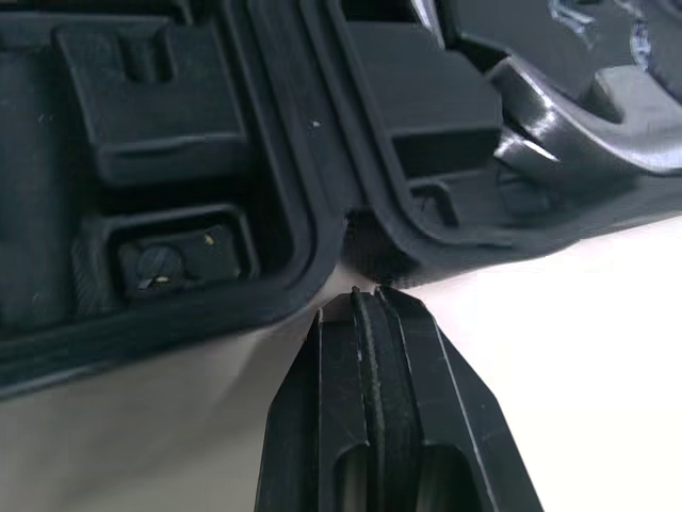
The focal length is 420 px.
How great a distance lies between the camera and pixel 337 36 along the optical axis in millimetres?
92

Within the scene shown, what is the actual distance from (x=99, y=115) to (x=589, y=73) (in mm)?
134

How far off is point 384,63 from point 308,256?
0.177 feet

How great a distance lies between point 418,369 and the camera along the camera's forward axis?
0.214 ft

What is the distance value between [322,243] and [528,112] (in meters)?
0.08

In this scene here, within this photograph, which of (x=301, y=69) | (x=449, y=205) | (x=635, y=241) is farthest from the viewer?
(x=635, y=241)

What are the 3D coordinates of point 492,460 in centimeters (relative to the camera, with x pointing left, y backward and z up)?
(-2.0, -5.5, -2.7)

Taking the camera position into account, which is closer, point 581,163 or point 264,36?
point 264,36

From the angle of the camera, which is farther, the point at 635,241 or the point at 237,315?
the point at 635,241

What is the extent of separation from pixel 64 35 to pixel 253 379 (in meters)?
0.08

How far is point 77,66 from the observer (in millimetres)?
78

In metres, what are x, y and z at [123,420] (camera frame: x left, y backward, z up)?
(0.041, -0.077, -0.031)

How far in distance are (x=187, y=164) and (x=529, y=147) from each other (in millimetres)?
91

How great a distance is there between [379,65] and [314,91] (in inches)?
0.82

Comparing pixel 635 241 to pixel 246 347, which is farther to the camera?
pixel 635 241

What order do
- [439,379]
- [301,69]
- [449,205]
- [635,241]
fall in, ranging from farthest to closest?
[635,241]
[449,205]
[301,69]
[439,379]

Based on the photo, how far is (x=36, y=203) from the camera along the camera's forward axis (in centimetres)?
7.5

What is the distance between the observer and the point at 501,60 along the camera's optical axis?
115 millimetres

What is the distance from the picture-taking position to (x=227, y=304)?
2.62 inches

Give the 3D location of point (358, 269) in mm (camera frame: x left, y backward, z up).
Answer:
(-4, -100, -3)

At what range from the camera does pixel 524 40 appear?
0.12 m

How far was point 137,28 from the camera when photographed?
0.09 metres

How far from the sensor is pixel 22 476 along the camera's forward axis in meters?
0.07
